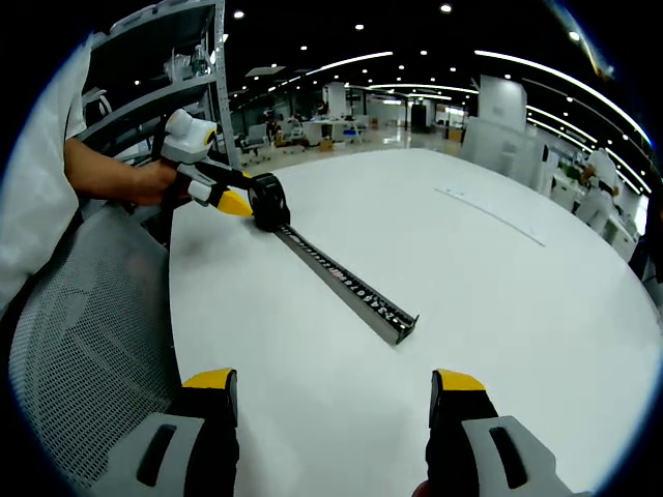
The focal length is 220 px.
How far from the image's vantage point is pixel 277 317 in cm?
20.3

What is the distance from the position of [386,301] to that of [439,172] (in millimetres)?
524

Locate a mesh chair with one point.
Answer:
(88, 341)

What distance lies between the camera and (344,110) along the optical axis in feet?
15.876

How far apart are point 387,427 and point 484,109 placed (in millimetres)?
5041

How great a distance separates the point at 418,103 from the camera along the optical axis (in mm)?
4562

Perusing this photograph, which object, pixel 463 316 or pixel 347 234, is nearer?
pixel 463 316

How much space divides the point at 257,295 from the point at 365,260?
133 millimetres

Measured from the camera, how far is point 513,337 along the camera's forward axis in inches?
6.09

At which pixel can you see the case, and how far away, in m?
(268, 200), 0.325 m

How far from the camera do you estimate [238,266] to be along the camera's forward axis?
0.279 meters

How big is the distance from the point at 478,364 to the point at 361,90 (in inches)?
258.32

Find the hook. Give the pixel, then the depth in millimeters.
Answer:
(401, 327), 173 millimeters

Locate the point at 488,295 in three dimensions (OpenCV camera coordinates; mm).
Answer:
(169, 37, 198)

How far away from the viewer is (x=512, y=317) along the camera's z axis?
0.172 metres

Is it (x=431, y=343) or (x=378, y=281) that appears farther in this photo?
(x=378, y=281)

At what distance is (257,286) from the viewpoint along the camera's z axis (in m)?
0.244

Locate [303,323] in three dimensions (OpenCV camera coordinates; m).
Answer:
(-0.030, 0.056, 0.195)

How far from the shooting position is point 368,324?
19.2 centimetres
